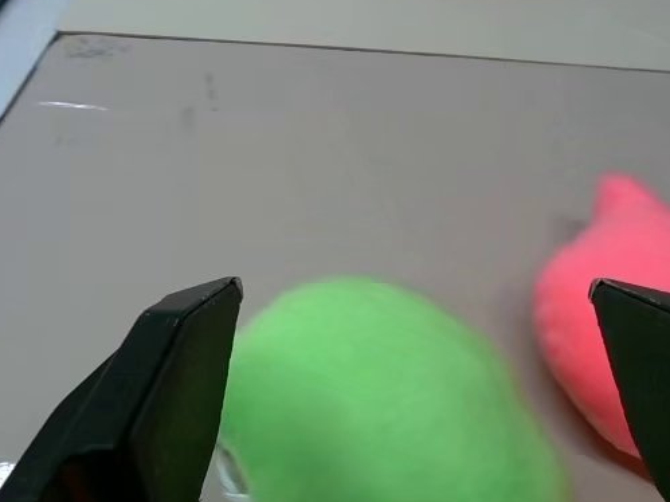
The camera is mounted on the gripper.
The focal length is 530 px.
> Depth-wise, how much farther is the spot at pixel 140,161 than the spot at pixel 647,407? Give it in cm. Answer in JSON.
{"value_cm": 14.6}
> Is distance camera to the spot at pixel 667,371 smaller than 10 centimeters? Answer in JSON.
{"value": true}
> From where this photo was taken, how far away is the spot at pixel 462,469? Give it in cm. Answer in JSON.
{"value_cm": 11.4}
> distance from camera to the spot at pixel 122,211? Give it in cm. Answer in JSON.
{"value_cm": 21.0}
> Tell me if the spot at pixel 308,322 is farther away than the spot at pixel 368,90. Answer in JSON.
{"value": false}
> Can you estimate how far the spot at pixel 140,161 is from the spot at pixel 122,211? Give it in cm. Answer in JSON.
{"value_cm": 2.8}
